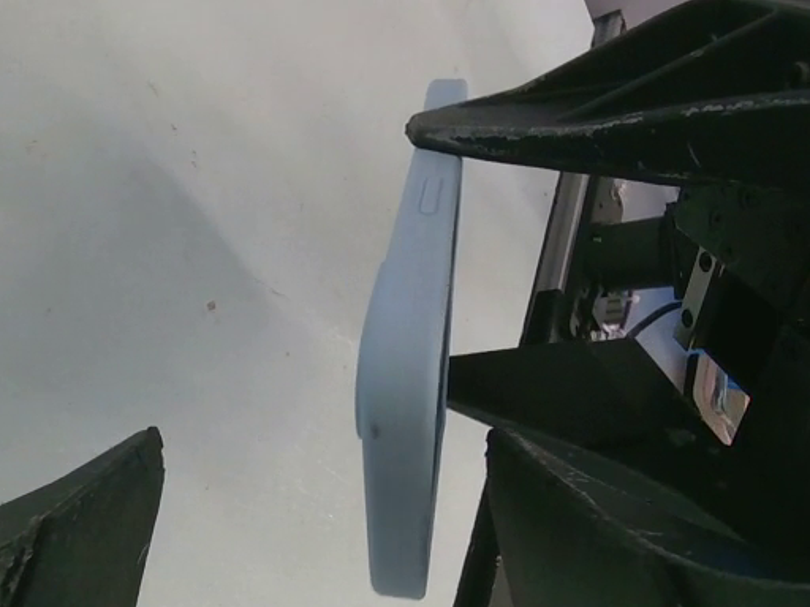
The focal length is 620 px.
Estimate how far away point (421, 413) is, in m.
0.104
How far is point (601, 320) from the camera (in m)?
0.563
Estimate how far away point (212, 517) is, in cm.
25.3
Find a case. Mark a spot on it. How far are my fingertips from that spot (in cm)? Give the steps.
Where the fingertips would meet: pixel (320, 441), depth ≈ 14.9 cm
Case: pixel (410, 380), depth ≈ 10.2 cm
Forward = object depth - fingertip depth = 10.2 - 14.9 = -4.7 cm
Right of the fingertips ≈ 1.5 cm
Down from the fingertips ≈ -1.6 cm
Total distance = √(forward² + right² + down²) = √((-4.7)² + 1.5² + (-1.6)²) = 5.2 cm
